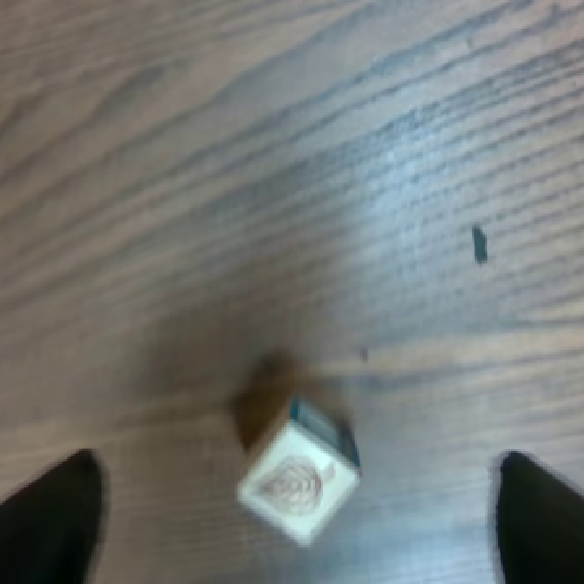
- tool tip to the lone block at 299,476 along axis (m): 0.054
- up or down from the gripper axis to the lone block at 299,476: down
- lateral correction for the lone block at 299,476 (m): 0.003 to the right
